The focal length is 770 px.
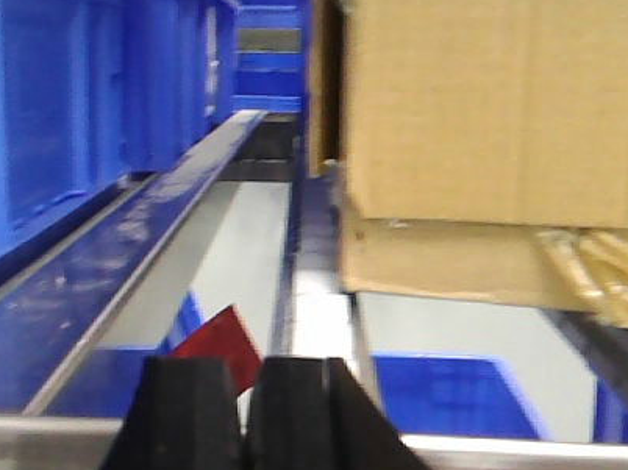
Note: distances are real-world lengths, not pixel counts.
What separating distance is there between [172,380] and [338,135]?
260mm

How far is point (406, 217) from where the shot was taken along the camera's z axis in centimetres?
32.6

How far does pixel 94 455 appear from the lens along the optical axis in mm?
185

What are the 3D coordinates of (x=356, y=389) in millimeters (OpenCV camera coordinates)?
(6, 21, 107)

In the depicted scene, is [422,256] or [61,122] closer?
[422,256]

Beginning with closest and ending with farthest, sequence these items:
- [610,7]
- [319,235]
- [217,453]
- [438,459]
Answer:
[217,453] → [438,459] → [610,7] → [319,235]

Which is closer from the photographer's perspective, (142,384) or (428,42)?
(142,384)

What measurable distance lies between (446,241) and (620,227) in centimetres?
6.7

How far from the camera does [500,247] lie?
33.1 centimetres

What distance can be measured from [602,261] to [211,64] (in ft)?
1.834

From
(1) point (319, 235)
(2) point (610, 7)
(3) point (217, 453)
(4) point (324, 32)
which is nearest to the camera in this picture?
(3) point (217, 453)

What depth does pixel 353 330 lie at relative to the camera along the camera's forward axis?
1.030 ft

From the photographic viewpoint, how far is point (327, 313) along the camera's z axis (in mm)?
328

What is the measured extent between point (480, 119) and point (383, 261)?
0.238 ft

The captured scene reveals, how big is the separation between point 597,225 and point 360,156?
97mm

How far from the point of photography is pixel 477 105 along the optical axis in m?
0.313

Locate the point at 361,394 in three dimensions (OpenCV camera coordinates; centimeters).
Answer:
(0.6, 2.1, 10.6)

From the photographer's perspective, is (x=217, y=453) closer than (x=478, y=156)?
Yes

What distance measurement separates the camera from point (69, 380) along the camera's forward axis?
0.268m

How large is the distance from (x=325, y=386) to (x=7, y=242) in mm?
292

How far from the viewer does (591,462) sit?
0.625 feet

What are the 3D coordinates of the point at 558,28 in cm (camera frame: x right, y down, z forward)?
(9.3, -7.9, 30.5)

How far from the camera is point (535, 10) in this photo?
304 millimetres
